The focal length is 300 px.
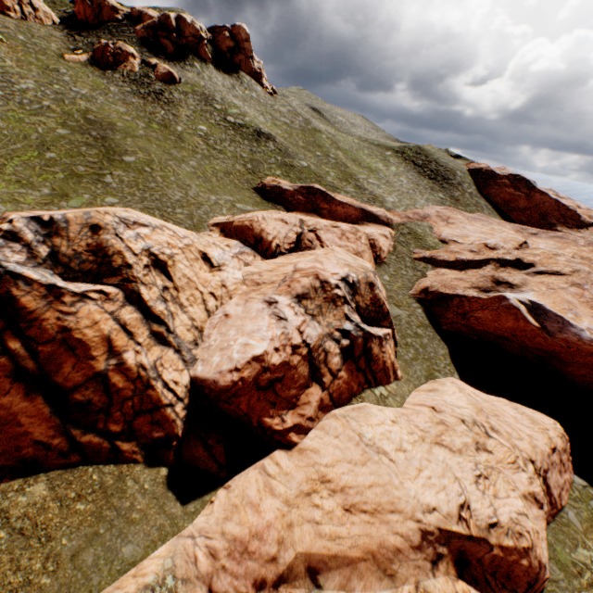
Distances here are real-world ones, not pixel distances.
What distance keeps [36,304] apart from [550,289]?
3673cm

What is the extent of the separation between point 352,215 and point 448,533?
30455 mm

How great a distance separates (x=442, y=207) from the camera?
157 feet

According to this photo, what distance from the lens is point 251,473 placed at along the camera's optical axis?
562 inches

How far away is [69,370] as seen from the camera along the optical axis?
12781 millimetres

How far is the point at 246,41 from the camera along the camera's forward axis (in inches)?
2152

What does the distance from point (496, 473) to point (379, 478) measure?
6.67m

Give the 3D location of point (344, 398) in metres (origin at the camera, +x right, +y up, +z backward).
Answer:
(2.87, -6.16, -17.83)

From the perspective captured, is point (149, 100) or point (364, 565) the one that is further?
point (149, 100)

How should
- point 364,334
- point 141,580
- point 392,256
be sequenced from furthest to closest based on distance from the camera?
point 392,256, point 364,334, point 141,580

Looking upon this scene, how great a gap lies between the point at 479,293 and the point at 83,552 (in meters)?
31.2

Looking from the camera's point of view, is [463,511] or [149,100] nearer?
[463,511]

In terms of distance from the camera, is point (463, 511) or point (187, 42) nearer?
point (463, 511)

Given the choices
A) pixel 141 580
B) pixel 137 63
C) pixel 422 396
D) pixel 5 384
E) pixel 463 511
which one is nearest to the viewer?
pixel 141 580

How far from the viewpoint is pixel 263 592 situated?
38.0 feet

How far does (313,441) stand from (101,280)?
44.1 ft

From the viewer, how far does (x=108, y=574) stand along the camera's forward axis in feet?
36.1

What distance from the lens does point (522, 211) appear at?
58.8 m

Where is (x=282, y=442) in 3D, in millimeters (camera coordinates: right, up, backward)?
(-761, -7729, -15703)

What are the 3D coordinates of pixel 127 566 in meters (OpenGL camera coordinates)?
(-6.46, -10.32, -11.33)

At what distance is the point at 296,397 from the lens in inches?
645

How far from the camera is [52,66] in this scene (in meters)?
37.2

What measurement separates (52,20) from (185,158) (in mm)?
38452
